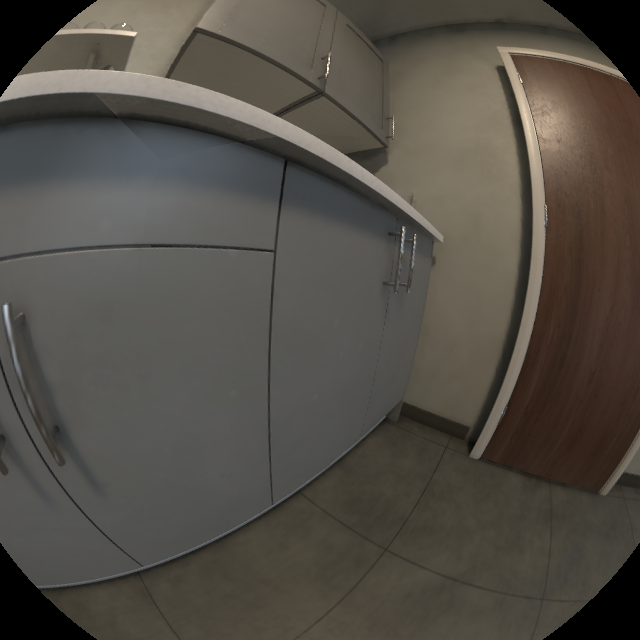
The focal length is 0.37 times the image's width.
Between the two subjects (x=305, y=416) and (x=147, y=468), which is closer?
(x=147, y=468)

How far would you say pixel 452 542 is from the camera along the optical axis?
406 mm

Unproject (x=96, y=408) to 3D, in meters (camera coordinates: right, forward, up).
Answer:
(-0.251, 0.165, -0.099)

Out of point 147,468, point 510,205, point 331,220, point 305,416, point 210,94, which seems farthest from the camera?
point 510,205

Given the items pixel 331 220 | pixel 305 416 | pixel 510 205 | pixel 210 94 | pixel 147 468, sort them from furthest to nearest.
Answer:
pixel 510 205
pixel 305 416
pixel 331 220
pixel 147 468
pixel 210 94

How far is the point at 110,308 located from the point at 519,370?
111.7 cm

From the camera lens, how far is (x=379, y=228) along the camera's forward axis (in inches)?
20.27

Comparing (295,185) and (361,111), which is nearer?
(295,185)

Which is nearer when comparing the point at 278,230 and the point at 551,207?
the point at 278,230

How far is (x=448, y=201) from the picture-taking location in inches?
33.85

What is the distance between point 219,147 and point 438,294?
1006 millimetres

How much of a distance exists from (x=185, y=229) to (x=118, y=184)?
0.095 meters

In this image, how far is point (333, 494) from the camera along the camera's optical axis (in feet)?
2.119

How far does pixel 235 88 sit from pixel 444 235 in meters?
1.047

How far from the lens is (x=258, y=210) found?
27.8cm

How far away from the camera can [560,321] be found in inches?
21.12

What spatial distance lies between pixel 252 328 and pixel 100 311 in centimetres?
20.2

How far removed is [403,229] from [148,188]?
527 millimetres

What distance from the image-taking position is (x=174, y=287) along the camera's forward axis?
0.223 m

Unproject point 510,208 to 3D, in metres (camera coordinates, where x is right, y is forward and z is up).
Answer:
(0.799, 0.677, 0.468)

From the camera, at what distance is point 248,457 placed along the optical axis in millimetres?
364

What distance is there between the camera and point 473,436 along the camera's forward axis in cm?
88.2

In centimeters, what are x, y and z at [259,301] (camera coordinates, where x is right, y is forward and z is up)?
(-8.4, 31.8, 2.6)
